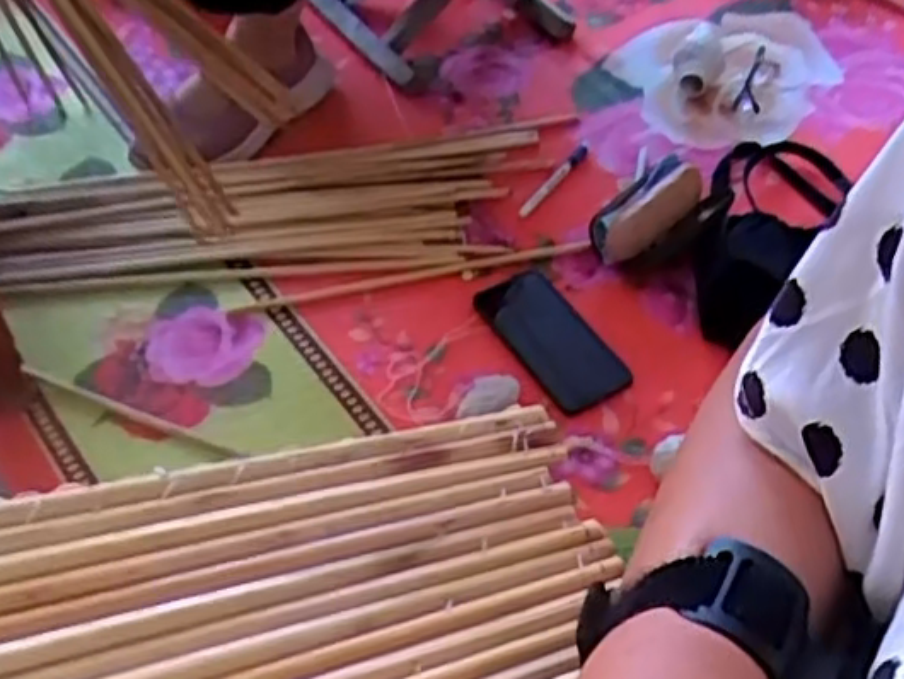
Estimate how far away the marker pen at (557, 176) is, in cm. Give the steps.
Opposite edges: (587, 145), (519, 217)
Real size across the line of sight ≈ 10.2 cm
Size in pixels = √((587 − 519)² + (217 − 145)²) = 99 px
Focal length ≈ 1040 px
Depth = focal length × real size / size in pixels = 1040 × 10.2 / 99 = 107.2 cm
